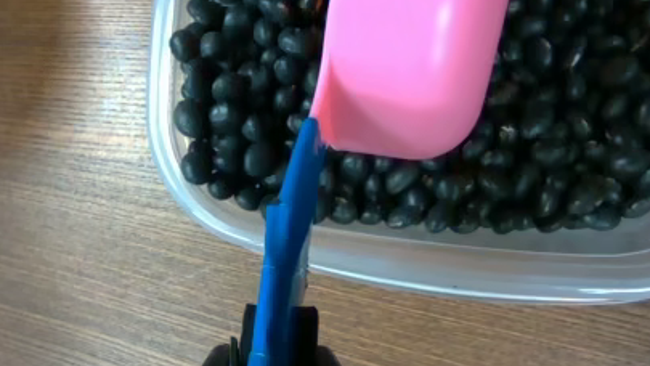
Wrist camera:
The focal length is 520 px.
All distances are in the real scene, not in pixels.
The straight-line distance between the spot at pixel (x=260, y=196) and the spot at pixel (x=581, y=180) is 9.2 cm.
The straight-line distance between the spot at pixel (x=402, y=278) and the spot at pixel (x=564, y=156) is 6.3 cm.
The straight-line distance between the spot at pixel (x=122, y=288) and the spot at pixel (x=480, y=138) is 17.2 cm.
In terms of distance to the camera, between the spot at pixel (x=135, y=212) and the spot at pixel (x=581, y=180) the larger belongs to the spot at pixel (x=135, y=212).
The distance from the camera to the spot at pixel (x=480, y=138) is 15.8 cm.
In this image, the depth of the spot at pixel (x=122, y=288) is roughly 23.6 cm.
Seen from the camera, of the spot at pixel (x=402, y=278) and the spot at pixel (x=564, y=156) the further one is the spot at pixel (x=564, y=156).
